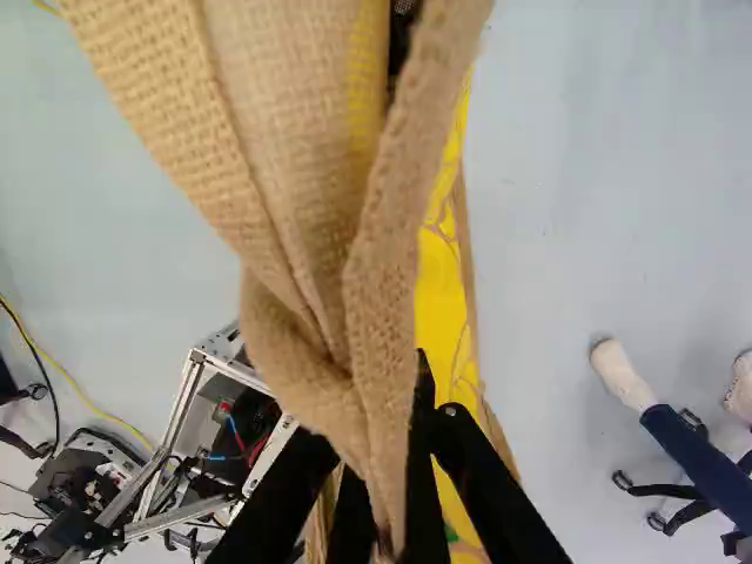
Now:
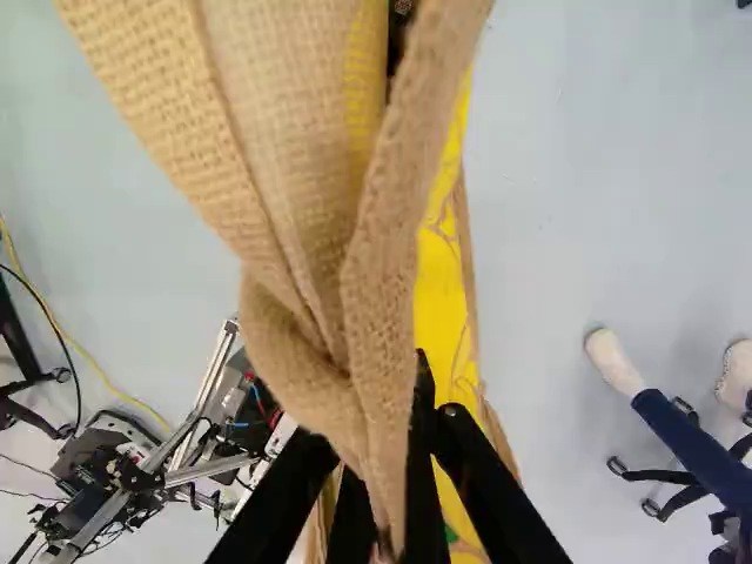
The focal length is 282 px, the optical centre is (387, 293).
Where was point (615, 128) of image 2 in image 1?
[622, 128]
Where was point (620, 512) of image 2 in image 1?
[625, 527]
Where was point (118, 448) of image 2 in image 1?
[97, 468]
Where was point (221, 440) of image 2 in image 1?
[198, 472]
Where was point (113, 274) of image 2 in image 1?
[88, 285]
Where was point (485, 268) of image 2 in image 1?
[485, 277]
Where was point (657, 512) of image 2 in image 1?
[663, 526]
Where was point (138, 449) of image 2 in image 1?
[118, 469]
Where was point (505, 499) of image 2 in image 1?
on the gripper
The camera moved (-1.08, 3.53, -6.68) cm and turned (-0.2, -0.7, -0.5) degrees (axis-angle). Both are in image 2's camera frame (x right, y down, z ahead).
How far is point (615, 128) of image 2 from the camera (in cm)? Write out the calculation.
Match in image 1: (622, 128)
Lens distortion: small
Without the rotation = (622, 128) rotated by (0.2, 0.7, 0.5) degrees = (630, 127)
Parallax in x = 630 - 615 = 15 px
Pixels from centre = 630 - 387 = 243 px
Depth = (focal length * move right - pixels from centre * move ahead) / parallax = (282 * (-1.08) - 243 * (-6.68)) / 15 = (-304.56 - (-1623.24)) / 15 = 1318.68 / 15 = 87.9 cm
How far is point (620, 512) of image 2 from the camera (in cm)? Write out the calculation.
Match in image 1: (625, 527)
Lens distortion: too large to triangulate
Depth by eye ~ 140.2 cm
